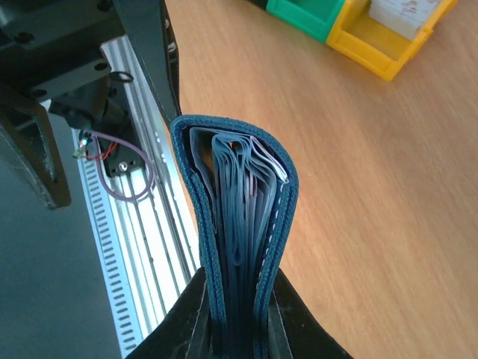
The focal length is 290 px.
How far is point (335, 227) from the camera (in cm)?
43.3
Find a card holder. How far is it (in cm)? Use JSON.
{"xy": [240, 175], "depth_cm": 7.6}
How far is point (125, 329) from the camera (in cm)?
45.4
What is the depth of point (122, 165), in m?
0.505
